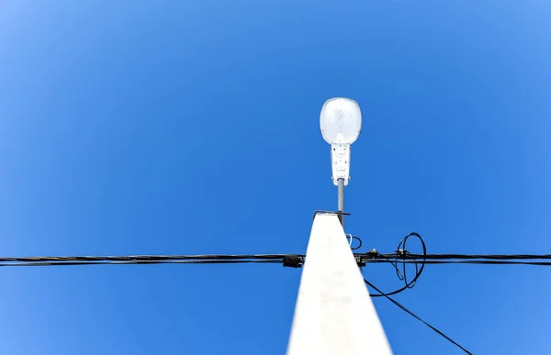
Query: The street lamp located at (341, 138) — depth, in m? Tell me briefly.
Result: 2.09 m or so.
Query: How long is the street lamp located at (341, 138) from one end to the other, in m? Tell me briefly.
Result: About 0.62 m, I think.
